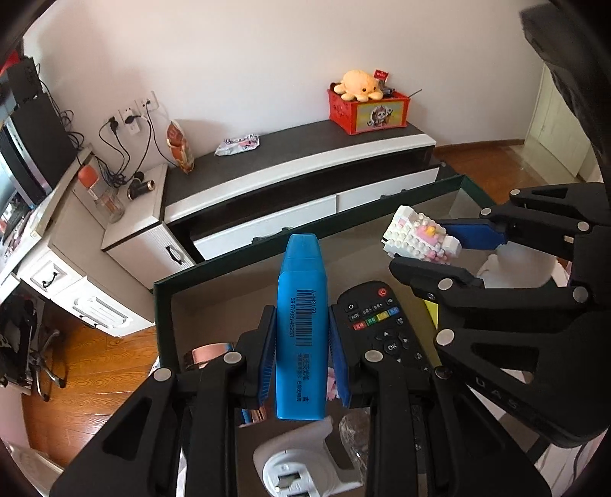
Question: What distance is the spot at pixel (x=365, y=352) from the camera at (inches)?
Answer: 3.2

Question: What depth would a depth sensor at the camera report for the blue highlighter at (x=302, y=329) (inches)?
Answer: 4.0

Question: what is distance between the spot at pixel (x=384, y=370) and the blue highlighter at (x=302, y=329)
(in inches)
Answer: 1.7

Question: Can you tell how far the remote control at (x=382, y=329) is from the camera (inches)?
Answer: 5.8

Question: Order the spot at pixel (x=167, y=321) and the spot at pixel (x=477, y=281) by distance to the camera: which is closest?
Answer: spot at pixel (x=477, y=281)

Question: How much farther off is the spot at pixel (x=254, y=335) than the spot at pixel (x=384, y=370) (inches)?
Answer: 0.9

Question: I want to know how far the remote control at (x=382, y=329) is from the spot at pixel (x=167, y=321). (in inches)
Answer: 5.6

